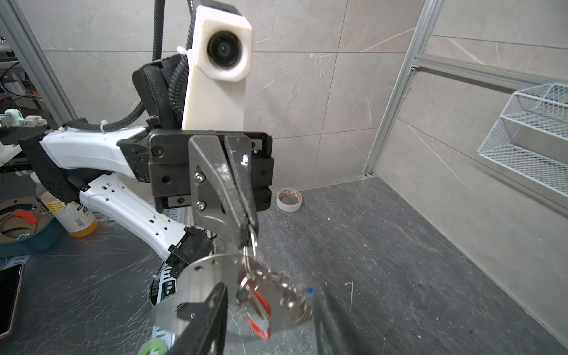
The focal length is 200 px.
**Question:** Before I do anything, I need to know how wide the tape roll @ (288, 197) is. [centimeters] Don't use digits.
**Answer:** nine centimetres

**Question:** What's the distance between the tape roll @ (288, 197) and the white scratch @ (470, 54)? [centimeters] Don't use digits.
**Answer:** sixty-five centimetres

